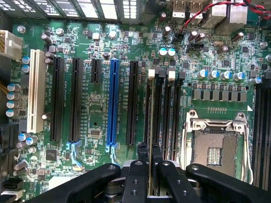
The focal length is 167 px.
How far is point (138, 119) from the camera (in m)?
0.18
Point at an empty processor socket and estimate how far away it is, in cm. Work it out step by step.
Position in the image: (216, 148)
Endpoints: (181, 141), (243, 146)
Size in pixels = sqrt((243 - 181)**2 + (146 - 141)**2) = 62 px
True size ~ 7.2 cm
Depth = focal length * true size / size in pixels = 167 * 7.2 / 62 = 19.4 cm
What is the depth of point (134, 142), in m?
0.18
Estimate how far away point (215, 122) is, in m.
0.18
